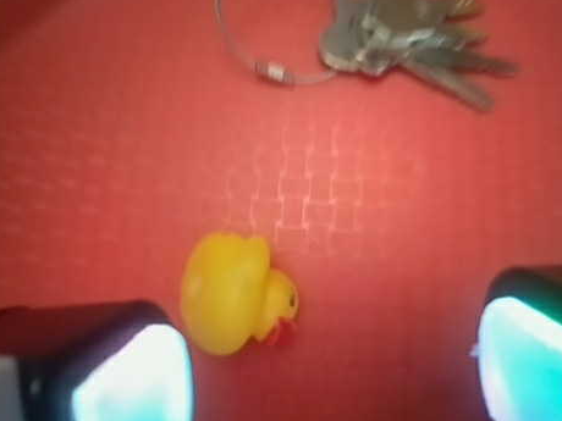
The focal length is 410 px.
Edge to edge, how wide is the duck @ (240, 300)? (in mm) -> It's about 29mm across.
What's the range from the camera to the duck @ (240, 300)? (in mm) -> Roughly 98mm.
